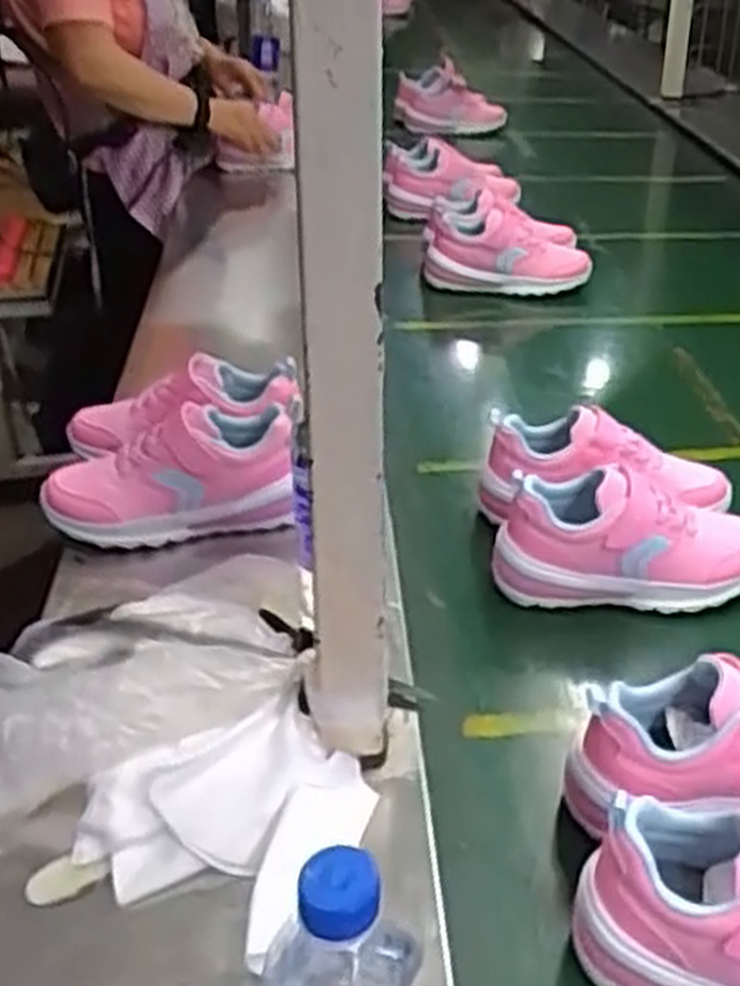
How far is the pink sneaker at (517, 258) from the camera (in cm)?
143.2
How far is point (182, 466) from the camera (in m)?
0.838
